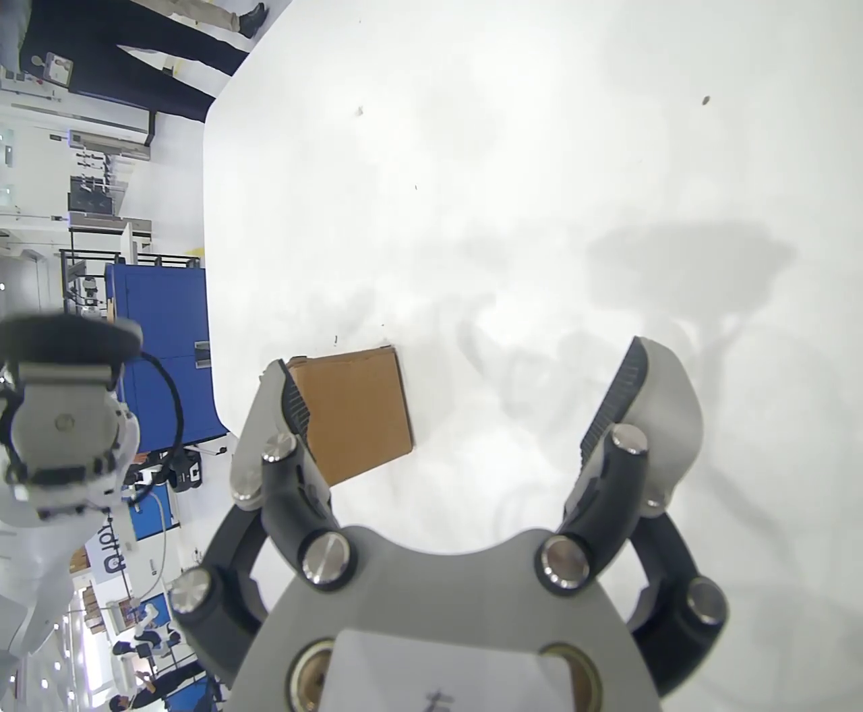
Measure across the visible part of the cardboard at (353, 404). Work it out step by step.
Physical span ≈ 8.6 cm
Endpoints: (340, 354), (370, 469)
Apparent span = √((370 - 340)² + (469 - 354)²) = 119 px
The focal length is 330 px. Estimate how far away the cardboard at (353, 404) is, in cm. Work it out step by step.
Depth = focal length · physical span / apparent span = 330 · 8.6 / 119 = 23.8 cm
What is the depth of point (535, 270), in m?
0.18
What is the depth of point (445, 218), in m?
0.22
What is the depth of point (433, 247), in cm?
23.1
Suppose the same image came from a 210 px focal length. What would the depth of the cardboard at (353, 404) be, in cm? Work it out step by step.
Depth = focal length · physical span / apparent span = 210 · 8.6 / 119 = 15.2 cm
